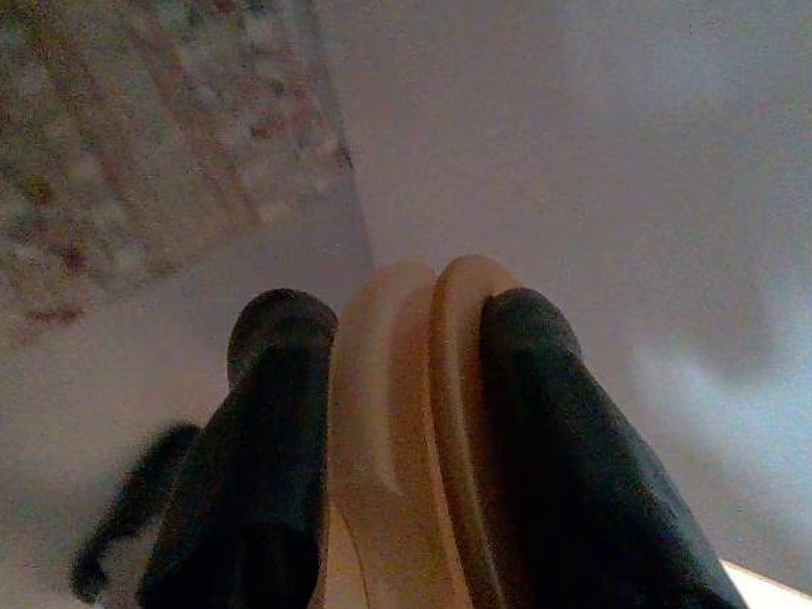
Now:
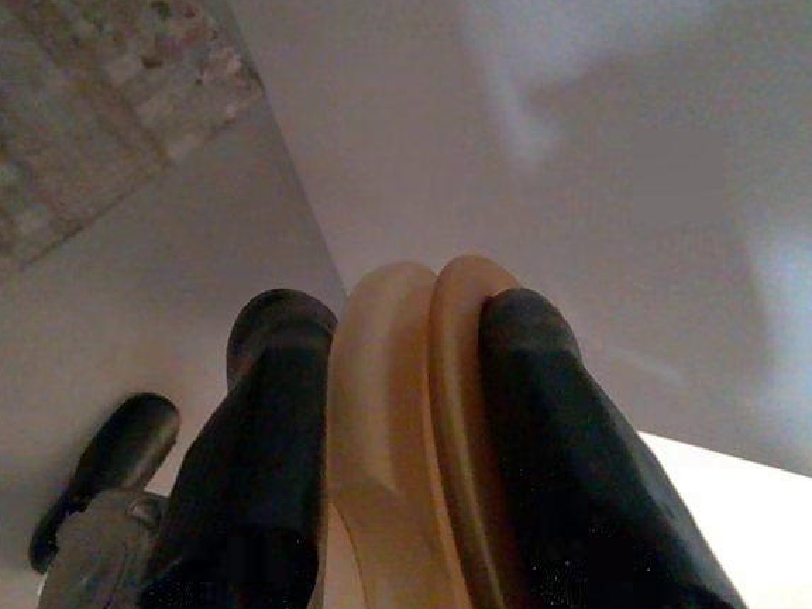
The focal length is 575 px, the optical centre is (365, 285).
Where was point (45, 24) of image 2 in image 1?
[175, 88]
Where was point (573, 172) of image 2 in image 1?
[678, 300]
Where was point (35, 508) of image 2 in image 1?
[78, 532]
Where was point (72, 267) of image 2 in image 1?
[155, 305]
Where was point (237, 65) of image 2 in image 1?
[333, 146]
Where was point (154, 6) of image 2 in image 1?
[270, 85]
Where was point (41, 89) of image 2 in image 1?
[160, 143]
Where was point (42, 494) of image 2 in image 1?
[87, 519]
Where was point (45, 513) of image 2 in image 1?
[86, 539]
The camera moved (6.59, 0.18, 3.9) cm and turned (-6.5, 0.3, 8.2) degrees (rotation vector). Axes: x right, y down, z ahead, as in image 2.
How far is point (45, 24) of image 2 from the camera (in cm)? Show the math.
Match in image 1: (175, 88)
Lens distortion: small
Corrected for the turn = (175, 88) rotated by (6.5, -0.3, -8.2) degrees = (131, 43)
Disparity in x = 131 - 45 = 86 px
Pixels from centre = 131 - 365 = -234 px
Depth = (focal length * move right - pixels from centre * move ahead) / disparity = (575 * 6.59 - (-234) * 3.9) / 86 = (3789.25 - (-912.6)) / 86 = 4701.85 / 86 = 54.7 cm
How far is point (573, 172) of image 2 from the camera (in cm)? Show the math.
Match in image 1: (678, 300)
Lens distortion: small
Corrected for the turn = (678, 300) rotated by (6.5, -0.3, -8.2) degrees = (671, 190)
Disparity in x = 671 - 573 = 98 px
Pixels from centre = 671 - 365 = 306 px
Depth = (focal length * move right - pixels from centre * move ahead) / disparity = (575 * 6.59 - 306 * 3.9) / 98 = (3789.25 - 1193.4) / 98 = 2595.85 / 98 = 26.5 cm
